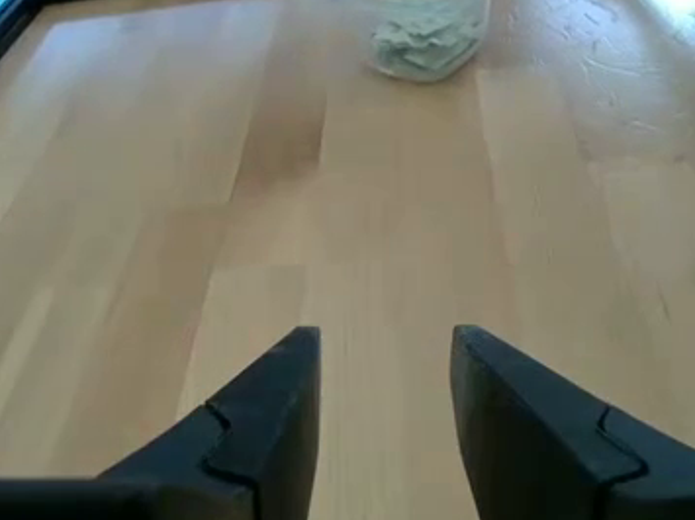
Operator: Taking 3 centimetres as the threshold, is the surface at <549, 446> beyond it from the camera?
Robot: yes
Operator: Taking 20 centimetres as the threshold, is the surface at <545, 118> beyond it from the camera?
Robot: yes
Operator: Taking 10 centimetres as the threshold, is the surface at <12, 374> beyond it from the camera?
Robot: yes
